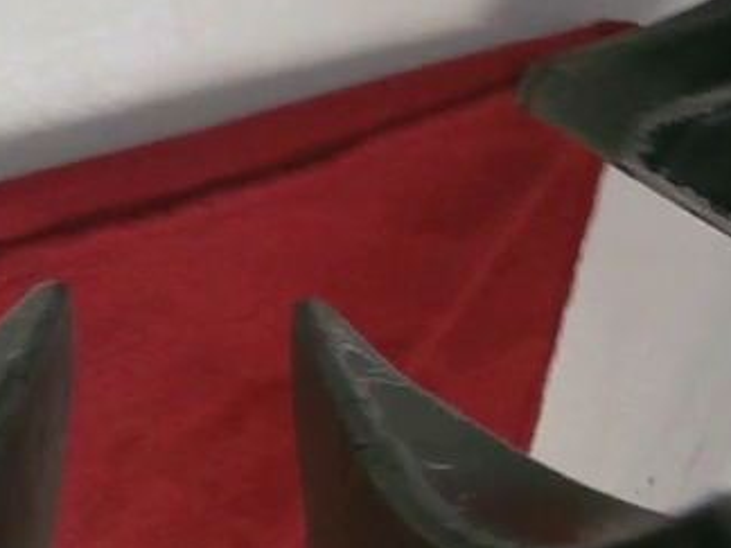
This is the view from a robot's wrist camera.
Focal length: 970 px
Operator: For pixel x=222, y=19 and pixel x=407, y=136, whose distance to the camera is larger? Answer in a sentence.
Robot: Pixel x=407, y=136 is further away.
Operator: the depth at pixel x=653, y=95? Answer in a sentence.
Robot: Pixel x=653, y=95 sits about 28.1 cm away.
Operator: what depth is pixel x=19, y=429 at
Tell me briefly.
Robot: About 9.2 cm.
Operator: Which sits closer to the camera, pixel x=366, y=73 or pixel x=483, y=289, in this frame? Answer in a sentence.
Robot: Pixel x=366, y=73 is in front.
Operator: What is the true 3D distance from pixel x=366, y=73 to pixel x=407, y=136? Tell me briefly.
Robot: Somewhere around 2.0 cm.
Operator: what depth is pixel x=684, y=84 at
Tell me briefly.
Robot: Depth: 28.4 cm.
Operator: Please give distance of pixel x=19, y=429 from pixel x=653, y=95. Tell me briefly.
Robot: Close to 22.9 cm.
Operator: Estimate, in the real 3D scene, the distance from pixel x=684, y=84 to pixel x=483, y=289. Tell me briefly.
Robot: Roughly 8.8 cm in a straight line.
